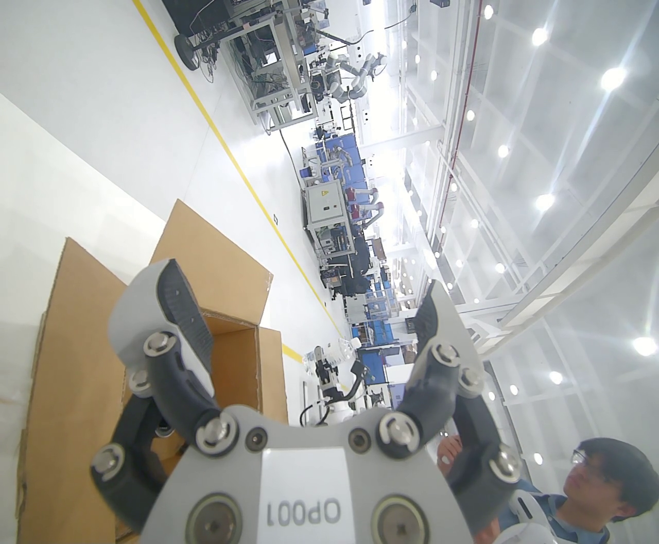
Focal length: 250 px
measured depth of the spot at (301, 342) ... 320 cm.
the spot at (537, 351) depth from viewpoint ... 574 cm.
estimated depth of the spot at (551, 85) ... 359 cm.
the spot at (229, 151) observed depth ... 235 cm.
